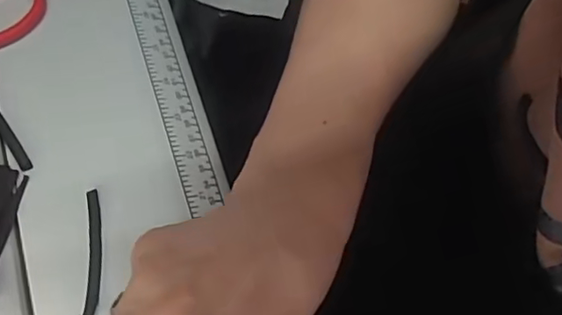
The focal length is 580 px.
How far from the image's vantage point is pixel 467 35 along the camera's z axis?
0.298 meters

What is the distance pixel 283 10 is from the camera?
2.372 ft

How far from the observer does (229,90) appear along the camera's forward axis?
1155 mm

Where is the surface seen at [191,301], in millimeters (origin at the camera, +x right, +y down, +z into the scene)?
(-35, 56, 219)

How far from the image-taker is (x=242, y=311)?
0.731 ft

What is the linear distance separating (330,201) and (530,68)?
101 millimetres

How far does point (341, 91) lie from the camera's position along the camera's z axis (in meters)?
0.268

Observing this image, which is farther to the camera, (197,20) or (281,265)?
(197,20)

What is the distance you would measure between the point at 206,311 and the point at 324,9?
0.541ft

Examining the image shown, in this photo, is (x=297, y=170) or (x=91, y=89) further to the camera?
(x=91, y=89)

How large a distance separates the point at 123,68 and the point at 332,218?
0.553 feet

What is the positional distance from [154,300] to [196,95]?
0.161 metres

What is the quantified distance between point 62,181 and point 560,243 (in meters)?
0.234

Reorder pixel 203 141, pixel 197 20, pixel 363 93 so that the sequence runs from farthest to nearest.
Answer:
pixel 197 20
pixel 203 141
pixel 363 93

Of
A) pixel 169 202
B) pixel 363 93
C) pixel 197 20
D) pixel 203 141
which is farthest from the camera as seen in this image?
pixel 197 20

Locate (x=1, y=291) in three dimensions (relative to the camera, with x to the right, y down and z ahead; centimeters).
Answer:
(-14.2, 6.8, 27.5)

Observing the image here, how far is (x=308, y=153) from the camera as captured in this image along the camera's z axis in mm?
255

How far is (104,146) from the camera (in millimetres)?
313

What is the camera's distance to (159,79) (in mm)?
339

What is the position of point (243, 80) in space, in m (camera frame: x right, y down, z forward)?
(-0.078, -0.155, 1.155)

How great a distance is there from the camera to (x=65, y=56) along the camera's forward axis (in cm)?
33.6

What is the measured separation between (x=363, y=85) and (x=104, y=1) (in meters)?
0.180

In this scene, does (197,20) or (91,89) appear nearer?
(91,89)
